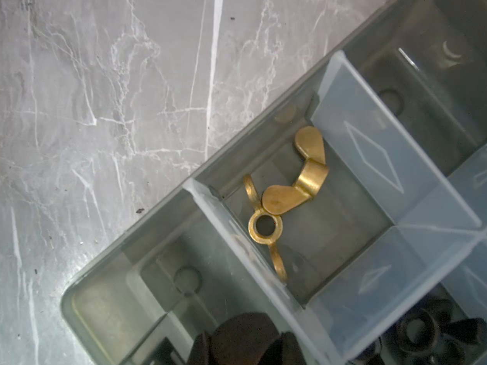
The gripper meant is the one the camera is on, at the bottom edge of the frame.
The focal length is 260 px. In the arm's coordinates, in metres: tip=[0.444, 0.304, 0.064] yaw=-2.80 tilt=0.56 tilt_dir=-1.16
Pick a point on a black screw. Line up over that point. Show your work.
Black screw: at (244, 362)
Going straight down, the gripper lands at: (244, 347)
Error right in the image ≈ 0.000 m
Error up in the image ≈ 0.002 m
Image right, in the arm's axes = (cos(yaw), sin(yaw)) = (cos(-2.80), sin(-2.80)) = (-0.942, -0.335)
Image up, in the arm's axes = (-sin(yaw), cos(yaw)) = (0.335, -0.942)
Move = error right · image right + error up · image up = 0.000 · (-0.942, -0.335) + 0.002 · (0.335, -0.942) = (0.001, -0.002) m
New position = tip + move = (0.444, 0.304) + (0.001, -0.002) = (0.445, 0.302) m
Length of the move = √(0.001² + (-0.002)²) = 0.002 m
Lined up before moving (within 0.02 m)? 0.002 < 0.02, so yes
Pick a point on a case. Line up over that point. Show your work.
Case: at (93, 336)
Going straight down, the gripper lands at: (244, 347)
Error right in the image ≈ -0.056 m
Error up in the image ≈ 0.003 m
Image right, in the arm's axes = (cos(yaw), sin(yaw)) = (cos(-2.80), sin(-2.80)) = (-0.942, -0.335)
Image up, in the arm's axes = (-sin(yaw), cos(yaw)) = (0.335, -0.942)
Move = error right · image right + error up · image up = -0.056 · (-0.942, -0.335) + 0.003 · (0.335, -0.942) = (0.054, 0.016) m
New position = tip + move = (0.444, 0.304) + (0.054, 0.016) = (0.498, 0.320) m
Length of the move = √(0.054² + 0.016²) = 0.056 m
Lined up before moving (within 0.02 m)? 0.056 ≥ 0.02, so no
